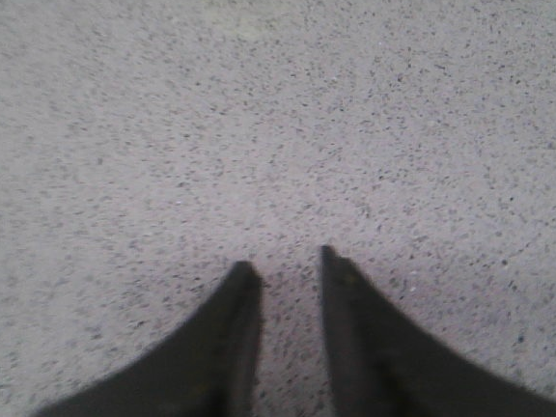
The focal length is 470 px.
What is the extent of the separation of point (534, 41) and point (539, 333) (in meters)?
0.161

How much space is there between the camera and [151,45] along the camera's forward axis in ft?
0.942

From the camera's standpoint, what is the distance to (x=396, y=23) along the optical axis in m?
0.275

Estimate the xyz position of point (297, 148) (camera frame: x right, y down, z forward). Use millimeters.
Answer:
(10, -32, 248)

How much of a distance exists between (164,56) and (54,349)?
0.170 m

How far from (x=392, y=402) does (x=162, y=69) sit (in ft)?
0.822

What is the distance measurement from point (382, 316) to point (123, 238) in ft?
0.577

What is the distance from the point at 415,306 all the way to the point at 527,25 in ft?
0.582

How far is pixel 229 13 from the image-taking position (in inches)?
11.49

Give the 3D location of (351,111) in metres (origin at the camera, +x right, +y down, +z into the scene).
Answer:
(0.040, -0.053, 0.254)

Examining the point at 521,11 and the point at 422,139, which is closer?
the point at 422,139

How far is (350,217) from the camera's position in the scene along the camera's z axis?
0.754ft

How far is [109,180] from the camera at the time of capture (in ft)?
0.828

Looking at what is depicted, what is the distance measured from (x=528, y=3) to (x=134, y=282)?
0.881ft

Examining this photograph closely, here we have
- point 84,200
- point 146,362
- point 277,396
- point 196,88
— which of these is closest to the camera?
point 146,362

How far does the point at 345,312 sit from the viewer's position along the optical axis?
3.82 inches

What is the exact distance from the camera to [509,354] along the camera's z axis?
0.199 m

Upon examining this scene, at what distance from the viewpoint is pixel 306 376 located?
0.671 feet

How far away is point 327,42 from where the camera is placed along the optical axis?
0.901 feet

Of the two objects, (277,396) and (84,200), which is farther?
(84,200)

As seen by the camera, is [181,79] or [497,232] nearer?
[497,232]

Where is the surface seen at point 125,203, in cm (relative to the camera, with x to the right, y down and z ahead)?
(-7.8, -0.3, 24.6)

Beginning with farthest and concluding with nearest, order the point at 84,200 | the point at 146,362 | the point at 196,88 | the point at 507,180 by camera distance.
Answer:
the point at 196,88 → the point at 84,200 → the point at 507,180 → the point at 146,362
